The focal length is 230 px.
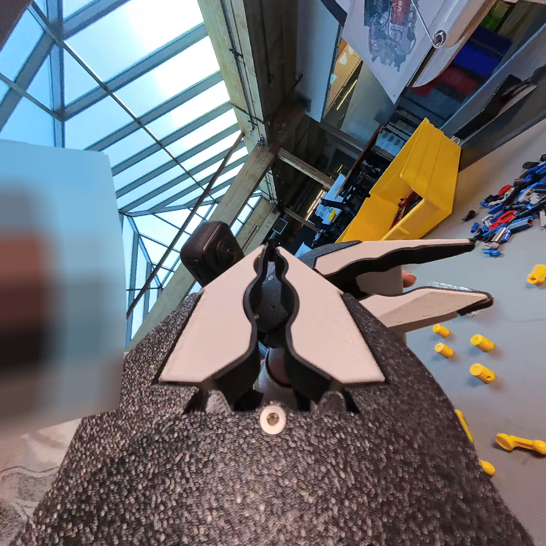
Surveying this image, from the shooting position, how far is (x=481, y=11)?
0.20 m

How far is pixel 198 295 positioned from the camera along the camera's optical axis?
0.309 ft

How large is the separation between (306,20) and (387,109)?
2123 millimetres

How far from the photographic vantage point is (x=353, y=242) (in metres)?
0.18

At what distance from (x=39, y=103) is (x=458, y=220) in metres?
5.39

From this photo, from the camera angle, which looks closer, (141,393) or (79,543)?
(79,543)

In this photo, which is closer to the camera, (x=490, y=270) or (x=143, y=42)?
(x=490, y=270)

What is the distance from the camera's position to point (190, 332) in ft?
0.26

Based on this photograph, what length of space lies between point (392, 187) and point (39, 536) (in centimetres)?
74.9

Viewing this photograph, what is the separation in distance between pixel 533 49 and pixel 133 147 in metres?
6.29

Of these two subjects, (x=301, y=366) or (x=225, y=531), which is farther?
(x=301, y=366)

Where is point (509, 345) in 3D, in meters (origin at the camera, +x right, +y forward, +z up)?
(0.169, 0.164, -0.052)

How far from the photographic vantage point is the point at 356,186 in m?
3.59

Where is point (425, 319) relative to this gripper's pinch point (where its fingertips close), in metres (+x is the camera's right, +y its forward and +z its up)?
(0.080, -0.032, -0.039)

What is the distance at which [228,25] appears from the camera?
3283mm

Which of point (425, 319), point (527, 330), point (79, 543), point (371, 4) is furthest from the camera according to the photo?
point (371, 4)

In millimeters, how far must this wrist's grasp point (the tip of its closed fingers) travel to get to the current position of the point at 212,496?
125

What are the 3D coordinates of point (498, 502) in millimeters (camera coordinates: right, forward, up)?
(43, 44, -44)

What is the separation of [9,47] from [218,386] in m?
4.98

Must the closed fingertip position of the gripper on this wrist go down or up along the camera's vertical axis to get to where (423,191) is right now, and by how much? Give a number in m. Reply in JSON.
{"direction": "up", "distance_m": 0.113}

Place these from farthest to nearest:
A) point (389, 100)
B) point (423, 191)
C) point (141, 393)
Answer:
1. point (389, 100)
2. point (423, 191)
3. point (141, 393)

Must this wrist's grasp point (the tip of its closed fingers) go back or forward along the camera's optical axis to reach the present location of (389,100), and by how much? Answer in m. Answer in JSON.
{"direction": "forward", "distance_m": 4.310}

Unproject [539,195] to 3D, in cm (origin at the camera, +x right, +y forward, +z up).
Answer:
(24.8, 21.3, 7.2)

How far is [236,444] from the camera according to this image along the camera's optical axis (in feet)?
0.16

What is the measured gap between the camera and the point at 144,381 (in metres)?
0.06

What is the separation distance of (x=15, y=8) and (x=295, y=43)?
14.437ft

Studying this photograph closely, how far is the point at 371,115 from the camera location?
4.96 metres
